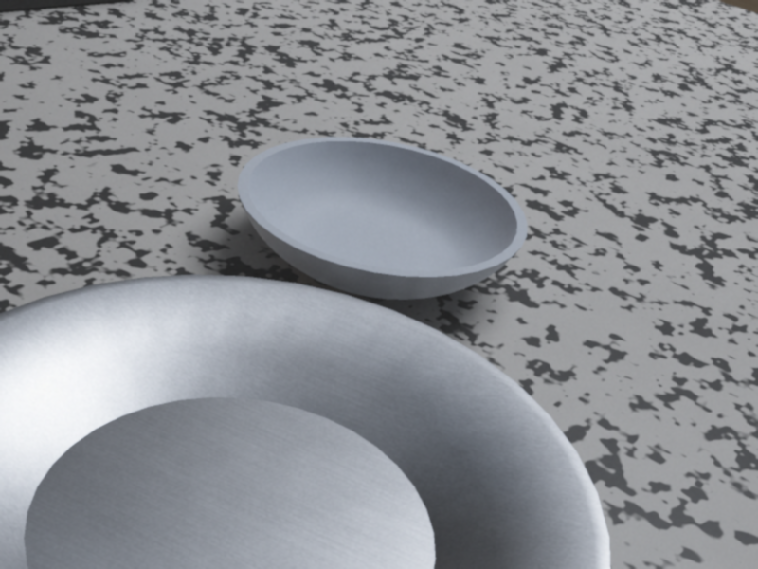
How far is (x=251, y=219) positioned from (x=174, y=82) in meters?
0.145

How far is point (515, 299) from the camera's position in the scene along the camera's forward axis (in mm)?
320

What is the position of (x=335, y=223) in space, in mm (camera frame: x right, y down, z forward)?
(-13, -19, 334)

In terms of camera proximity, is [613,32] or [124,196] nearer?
[124,196]

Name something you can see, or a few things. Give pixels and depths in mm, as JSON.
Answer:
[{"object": "bowl", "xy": [380, 216], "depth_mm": 342}]

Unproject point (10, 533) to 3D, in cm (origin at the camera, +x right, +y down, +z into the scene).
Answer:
(-7.0, 4.7, 20.4)

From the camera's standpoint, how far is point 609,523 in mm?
242

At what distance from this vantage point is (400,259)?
321 mm

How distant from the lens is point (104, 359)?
9.66 inches

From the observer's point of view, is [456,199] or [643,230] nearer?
[456,199]

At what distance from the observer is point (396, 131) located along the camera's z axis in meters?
0.414

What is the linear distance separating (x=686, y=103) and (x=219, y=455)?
34.0 centimetres

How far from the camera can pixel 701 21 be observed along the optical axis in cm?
62.9

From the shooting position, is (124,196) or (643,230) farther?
(643,230)

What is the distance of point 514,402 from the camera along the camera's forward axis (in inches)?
9.70

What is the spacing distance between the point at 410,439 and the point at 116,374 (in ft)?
0.226

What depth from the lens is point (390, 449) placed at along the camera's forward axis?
24.4 centimetres

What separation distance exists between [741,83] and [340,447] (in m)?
0.377
